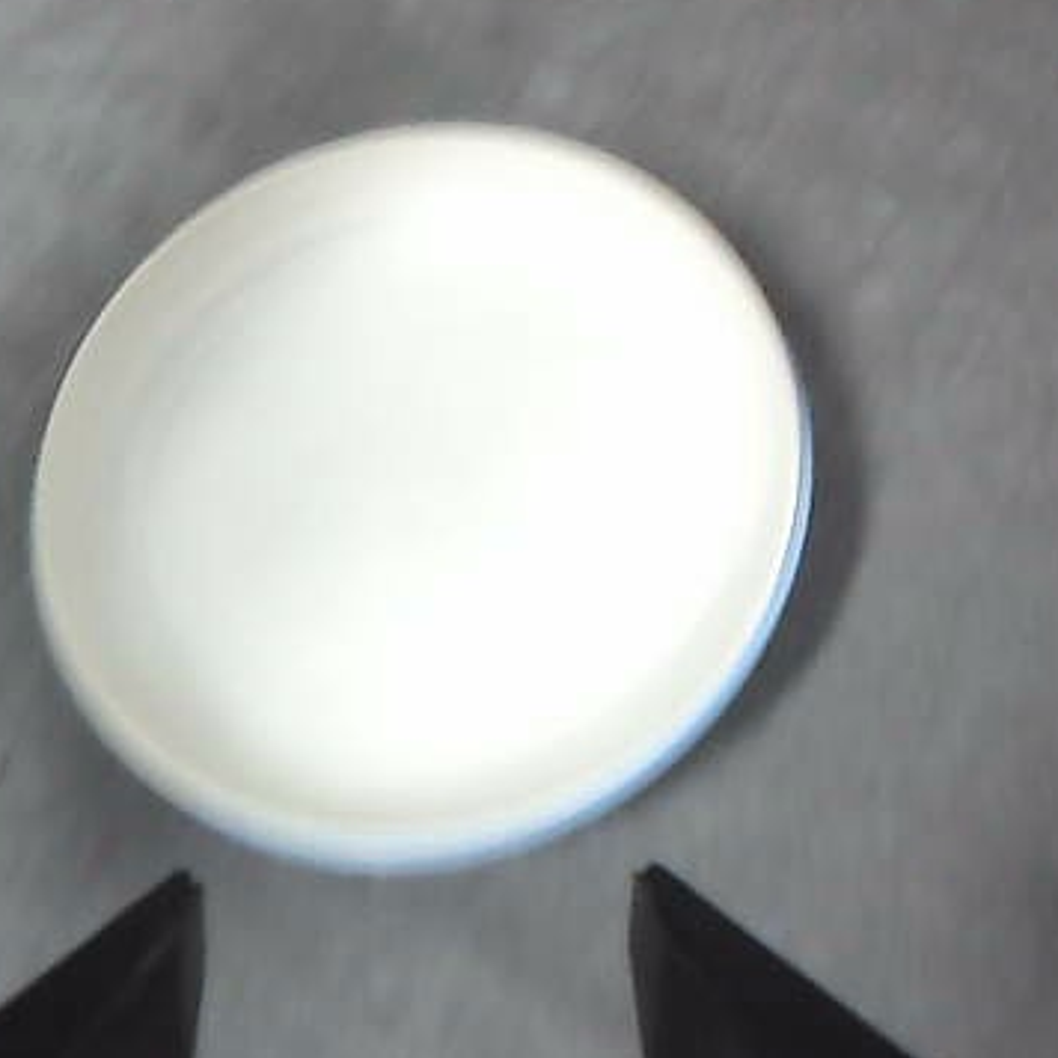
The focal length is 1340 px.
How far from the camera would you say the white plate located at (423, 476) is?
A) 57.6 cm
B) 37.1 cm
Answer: B
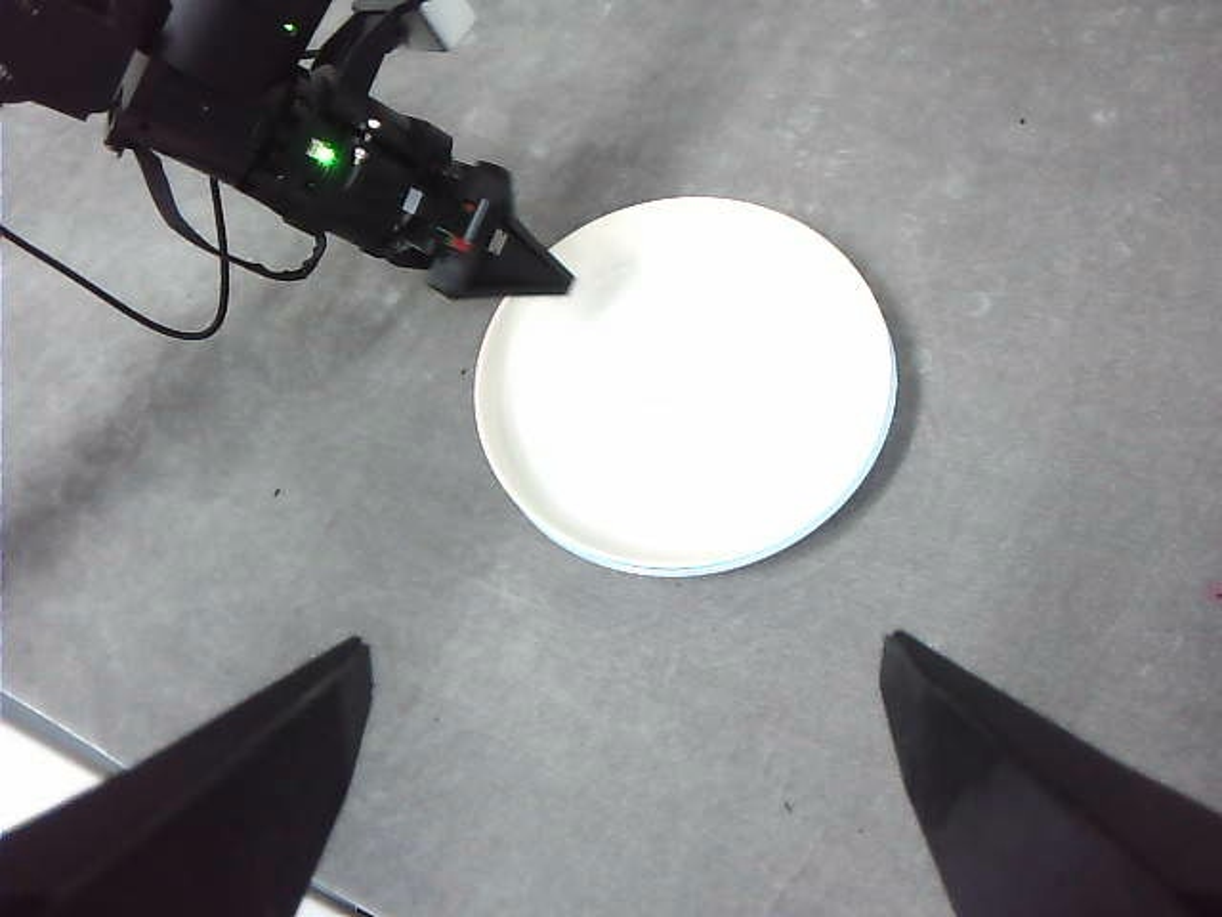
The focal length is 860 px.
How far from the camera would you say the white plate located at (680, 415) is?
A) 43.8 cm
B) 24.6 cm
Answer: A
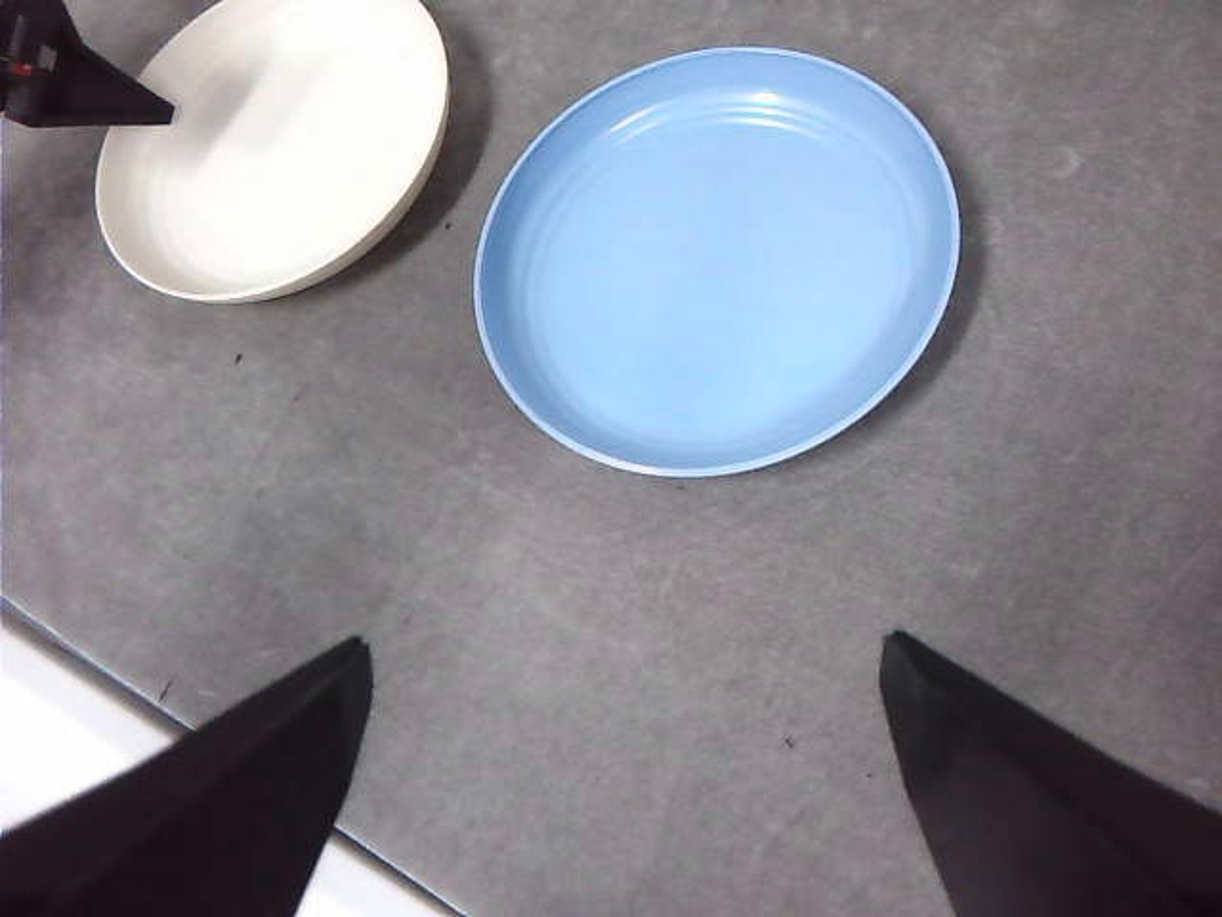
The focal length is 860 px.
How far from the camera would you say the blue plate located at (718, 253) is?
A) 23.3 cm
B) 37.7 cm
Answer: B
